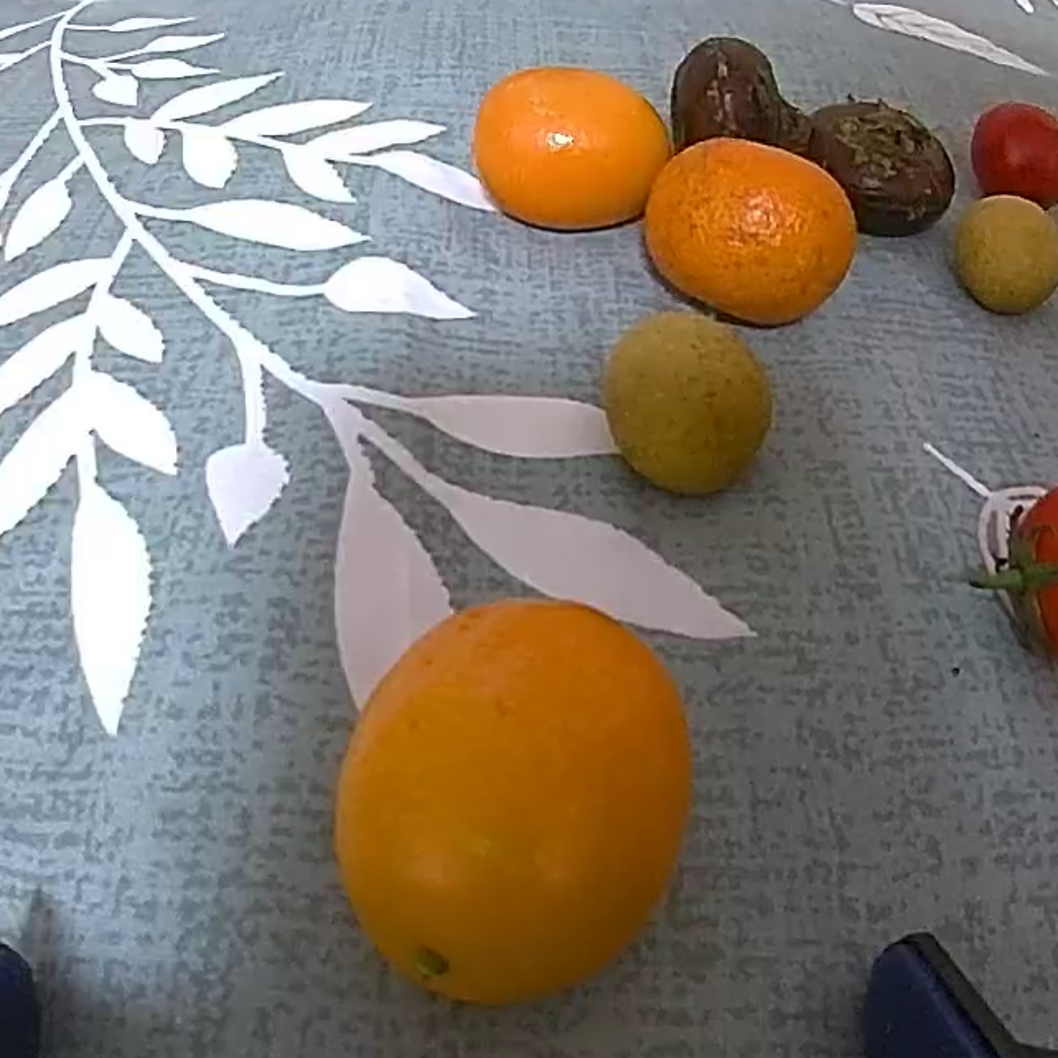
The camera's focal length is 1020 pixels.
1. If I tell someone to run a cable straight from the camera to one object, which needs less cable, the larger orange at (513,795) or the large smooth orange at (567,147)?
the larger orange
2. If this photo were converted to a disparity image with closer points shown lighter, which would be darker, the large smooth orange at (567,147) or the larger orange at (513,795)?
the large smooth orange
